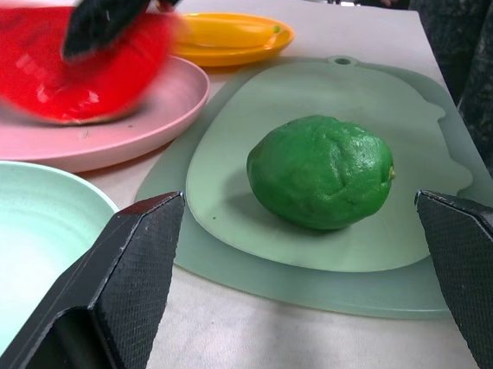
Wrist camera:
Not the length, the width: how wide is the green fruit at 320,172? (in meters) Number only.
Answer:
0.063
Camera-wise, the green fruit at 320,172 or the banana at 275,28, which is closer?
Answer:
green fruit
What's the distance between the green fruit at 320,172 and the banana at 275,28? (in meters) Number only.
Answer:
0.340
